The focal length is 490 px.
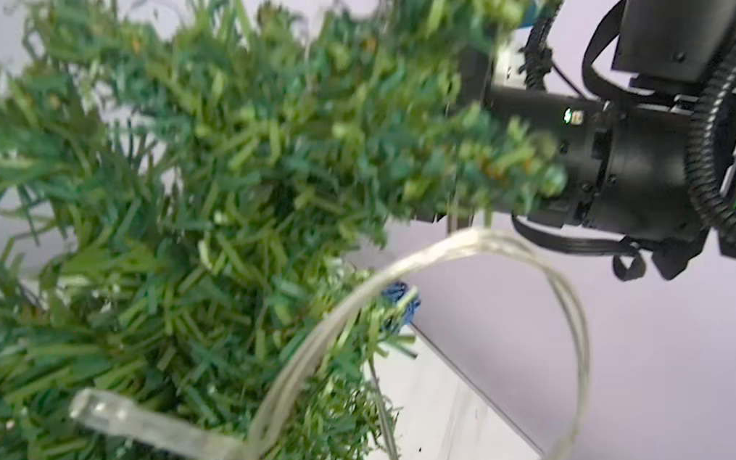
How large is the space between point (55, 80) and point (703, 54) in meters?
0.22

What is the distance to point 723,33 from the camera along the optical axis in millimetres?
191

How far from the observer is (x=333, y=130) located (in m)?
0.10

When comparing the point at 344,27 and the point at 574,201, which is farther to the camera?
the point at 574,201

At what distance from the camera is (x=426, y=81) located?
99 mm

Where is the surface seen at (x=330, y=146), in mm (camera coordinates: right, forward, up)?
(-7, 104, 15)

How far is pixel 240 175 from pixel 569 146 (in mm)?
164

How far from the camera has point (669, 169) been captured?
0.681 feet

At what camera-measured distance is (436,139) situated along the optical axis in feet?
0.31

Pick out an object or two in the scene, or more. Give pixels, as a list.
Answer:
- string lights [479, 238]

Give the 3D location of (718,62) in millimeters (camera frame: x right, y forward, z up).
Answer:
(145, 193, 64)

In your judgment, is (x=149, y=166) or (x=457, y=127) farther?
(x=149, y=166)

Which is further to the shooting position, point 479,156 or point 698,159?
point 698,159

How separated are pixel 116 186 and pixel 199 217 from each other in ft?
0.10

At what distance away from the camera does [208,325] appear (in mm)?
137

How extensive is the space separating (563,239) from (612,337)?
0.43m

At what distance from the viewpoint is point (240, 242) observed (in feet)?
0.40

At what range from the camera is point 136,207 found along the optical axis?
0.14 m
